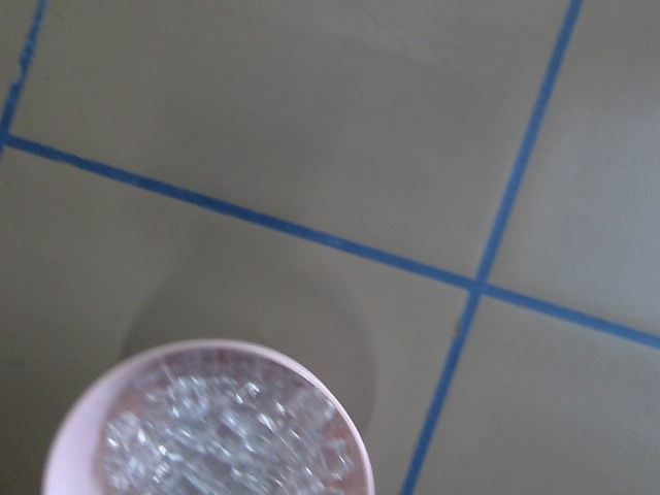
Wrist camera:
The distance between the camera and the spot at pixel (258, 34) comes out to 38 centimeters.
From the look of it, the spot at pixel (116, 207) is 39 centimeters from the camera.
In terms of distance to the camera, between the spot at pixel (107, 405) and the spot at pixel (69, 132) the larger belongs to the spot at pixel (69, 132).
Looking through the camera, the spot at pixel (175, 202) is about 39 centimeters away.
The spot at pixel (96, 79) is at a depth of 38 centimeters.
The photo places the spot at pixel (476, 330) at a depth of 39 centimeters.
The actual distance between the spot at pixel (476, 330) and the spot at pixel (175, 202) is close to 27 centimeters.
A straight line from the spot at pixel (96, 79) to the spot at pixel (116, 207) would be 10 centimeters long.
